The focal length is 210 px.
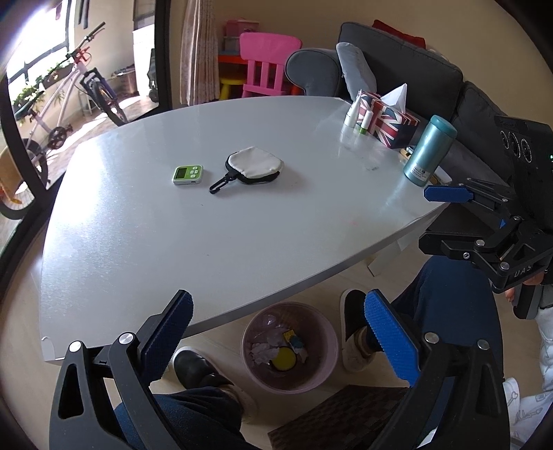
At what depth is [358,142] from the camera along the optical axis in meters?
0.454

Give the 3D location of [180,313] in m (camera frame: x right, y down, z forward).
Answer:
(-0.050, 0.040, 0.094)

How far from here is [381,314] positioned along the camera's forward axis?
0.294ft

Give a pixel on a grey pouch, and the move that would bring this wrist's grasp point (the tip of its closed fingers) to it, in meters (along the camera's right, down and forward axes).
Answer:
(256, 168), offset (-0.035, -0.135, 0.180)

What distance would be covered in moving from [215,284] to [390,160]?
0.456m

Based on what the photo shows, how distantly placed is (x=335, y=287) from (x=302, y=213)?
0.512 m

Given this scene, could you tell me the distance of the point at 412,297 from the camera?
310 mm

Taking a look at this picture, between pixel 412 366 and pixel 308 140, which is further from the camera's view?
pixel 308 140

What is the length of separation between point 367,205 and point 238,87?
1.454 meters

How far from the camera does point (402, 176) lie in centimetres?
40.1

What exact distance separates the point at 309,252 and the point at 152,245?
19.6cm

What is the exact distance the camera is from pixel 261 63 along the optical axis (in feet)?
3.143

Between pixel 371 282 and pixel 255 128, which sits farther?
pixel 371 282

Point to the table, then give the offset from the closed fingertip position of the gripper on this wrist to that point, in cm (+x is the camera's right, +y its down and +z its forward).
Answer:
[138, 242], offset (-17.9, -2.5, 9.7)

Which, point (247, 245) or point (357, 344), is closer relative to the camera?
point (247, 245)

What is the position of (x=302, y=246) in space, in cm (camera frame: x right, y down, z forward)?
(2.8, 1.4, 26.0)

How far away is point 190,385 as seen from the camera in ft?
1.392

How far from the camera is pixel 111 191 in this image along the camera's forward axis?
0.268 m

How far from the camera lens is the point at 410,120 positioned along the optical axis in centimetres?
40.5

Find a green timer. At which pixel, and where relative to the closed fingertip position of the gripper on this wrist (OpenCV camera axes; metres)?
(187,175), offset (-0.141, -0.126, 0.165)
